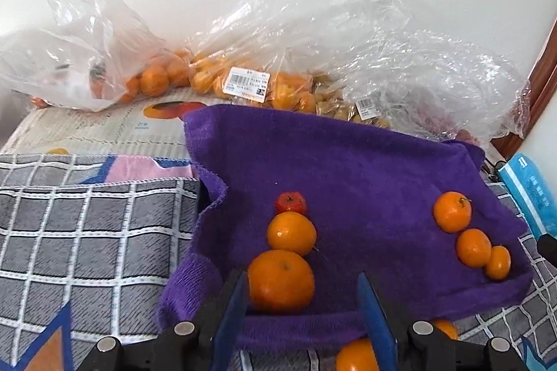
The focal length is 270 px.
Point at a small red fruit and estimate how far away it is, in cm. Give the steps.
Position in the image: (291, 203)
Edges: (275, 202), (306, 204)
Apparent span = sqrt((306 - 275)**2 + (204 - 202)**2) = 31 px
Physical span ~ 2.3 cm
Distance = focal length * physical span / apparent span = 270 * 2.3 / 31 = 20.0 cm
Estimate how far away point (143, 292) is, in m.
0.144
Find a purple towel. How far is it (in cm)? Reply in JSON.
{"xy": [365, 182], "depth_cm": 27.6}
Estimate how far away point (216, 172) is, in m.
0.200
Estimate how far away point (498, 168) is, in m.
0.402
